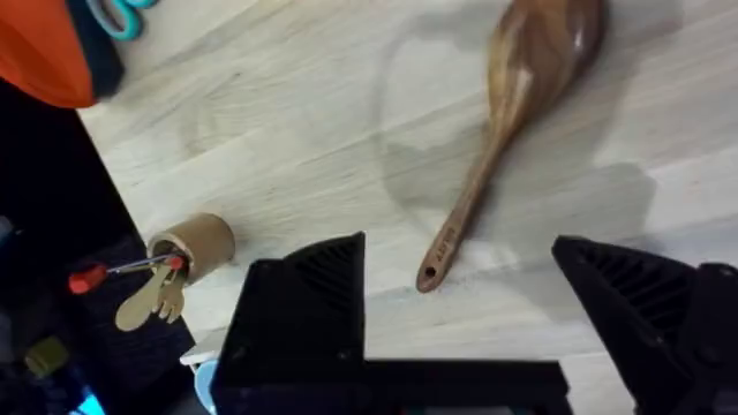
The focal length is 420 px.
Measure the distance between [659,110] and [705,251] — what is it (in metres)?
0.106

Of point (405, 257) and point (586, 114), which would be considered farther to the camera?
point (405, 257)

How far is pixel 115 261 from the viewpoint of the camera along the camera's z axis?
5.456 feet

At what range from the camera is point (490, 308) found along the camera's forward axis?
36.1 centimetres

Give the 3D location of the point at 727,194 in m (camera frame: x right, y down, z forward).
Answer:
(0.239, -0.012, 0.277)

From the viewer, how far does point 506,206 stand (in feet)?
1.083

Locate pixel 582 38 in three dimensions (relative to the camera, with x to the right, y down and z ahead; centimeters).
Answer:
(13.8, -11.0, 26.6)

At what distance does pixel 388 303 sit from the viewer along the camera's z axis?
0.397m

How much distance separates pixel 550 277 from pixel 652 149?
4.61 inches

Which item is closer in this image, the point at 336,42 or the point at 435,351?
the point at 336,42

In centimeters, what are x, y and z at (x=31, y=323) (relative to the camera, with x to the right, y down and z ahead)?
(-146.4, 48.9, 183.9)

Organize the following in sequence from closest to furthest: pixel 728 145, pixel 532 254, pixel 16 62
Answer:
pixel 728 145, pixel 532 254, pixel 16 62

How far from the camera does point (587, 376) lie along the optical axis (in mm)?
350

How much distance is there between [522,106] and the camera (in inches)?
11.34

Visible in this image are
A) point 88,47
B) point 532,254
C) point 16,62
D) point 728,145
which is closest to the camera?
point 728,145

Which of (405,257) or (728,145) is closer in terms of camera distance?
(728,145)

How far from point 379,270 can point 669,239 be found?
22.4 centimetres

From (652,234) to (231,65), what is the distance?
36.6 cm

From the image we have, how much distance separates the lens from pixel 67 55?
38.8 centimetres

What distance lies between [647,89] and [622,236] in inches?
4.09

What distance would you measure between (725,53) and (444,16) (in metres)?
0.175

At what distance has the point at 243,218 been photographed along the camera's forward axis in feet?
1.396

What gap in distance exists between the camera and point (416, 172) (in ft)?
1.139
